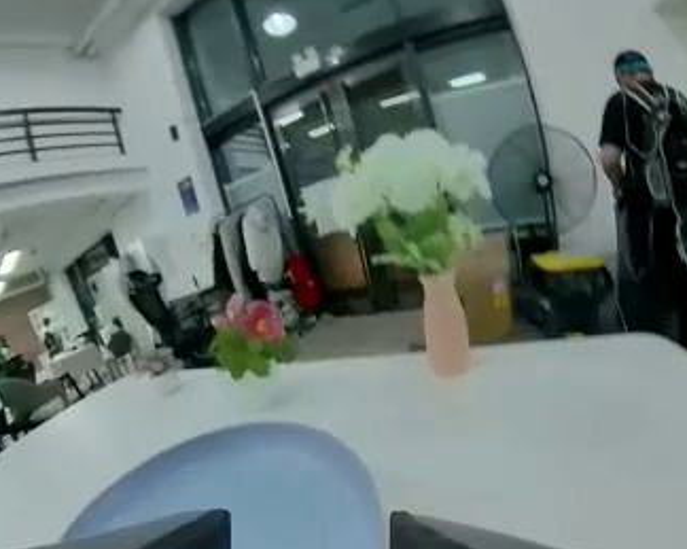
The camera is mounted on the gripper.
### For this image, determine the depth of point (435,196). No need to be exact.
~32 cm

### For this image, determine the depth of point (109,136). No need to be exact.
~427 cm

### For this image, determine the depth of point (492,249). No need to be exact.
~282 cm

